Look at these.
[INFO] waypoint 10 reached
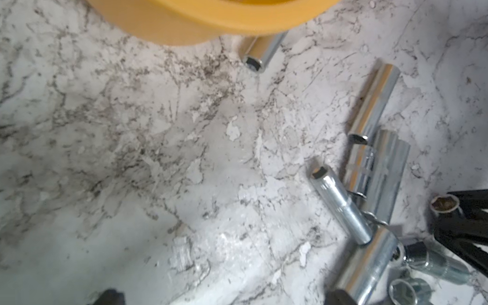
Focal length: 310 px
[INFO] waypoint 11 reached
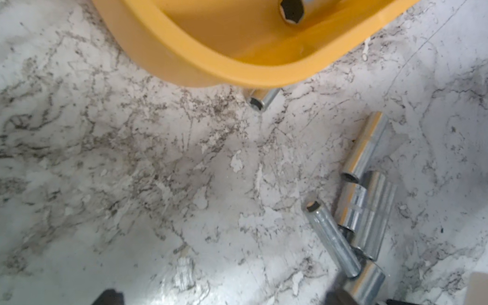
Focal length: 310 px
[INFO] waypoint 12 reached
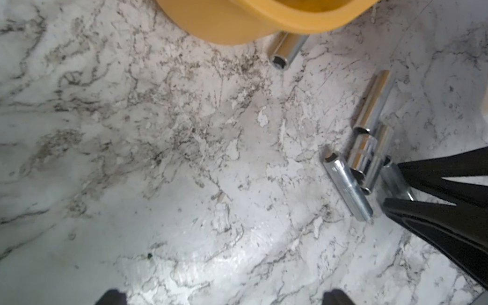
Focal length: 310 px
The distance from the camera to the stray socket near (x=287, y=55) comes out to 16.4 centimeters.
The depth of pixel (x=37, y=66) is 11.1 centimeters.
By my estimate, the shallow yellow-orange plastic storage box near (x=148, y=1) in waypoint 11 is 7.2 centimeters from the camera.
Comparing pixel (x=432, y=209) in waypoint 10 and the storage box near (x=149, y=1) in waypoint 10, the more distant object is pixel (x=432, y=209) in waypoint 10.
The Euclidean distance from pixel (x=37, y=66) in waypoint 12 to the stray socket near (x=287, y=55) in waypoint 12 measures 11.6 centimeters.
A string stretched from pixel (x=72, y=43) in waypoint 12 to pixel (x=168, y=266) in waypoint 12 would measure 9.9 centimeters.
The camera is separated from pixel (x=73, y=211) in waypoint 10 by 10.9 centimeters.
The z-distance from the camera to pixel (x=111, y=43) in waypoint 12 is 12.5 centimeters.
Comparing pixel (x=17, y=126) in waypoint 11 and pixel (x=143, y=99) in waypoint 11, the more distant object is pixel (x=143, y=99) in waypoint 11.
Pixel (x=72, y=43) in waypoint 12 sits 11.7 centimeters from the camera.
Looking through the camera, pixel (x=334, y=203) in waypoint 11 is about 19.1 centimeters away.
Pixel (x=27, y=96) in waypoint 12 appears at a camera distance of 10.9 centimeters.
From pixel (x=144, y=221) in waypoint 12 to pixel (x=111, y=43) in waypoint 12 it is 7.3 centimeters.
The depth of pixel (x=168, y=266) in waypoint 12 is 14.3 centimeters.
